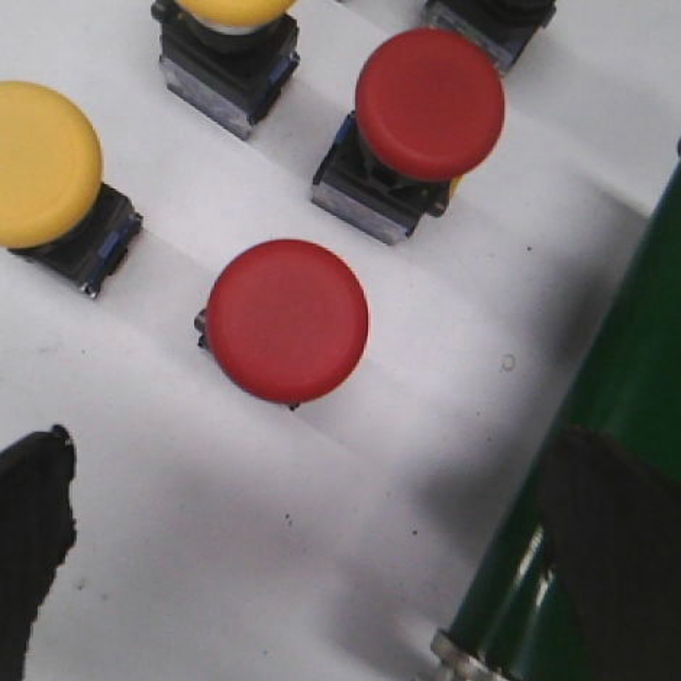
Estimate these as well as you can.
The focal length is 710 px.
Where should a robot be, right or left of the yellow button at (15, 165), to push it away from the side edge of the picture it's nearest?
Left.

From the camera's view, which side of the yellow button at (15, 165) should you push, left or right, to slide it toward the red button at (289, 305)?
Left.

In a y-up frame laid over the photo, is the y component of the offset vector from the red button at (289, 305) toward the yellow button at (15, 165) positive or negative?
Positive.

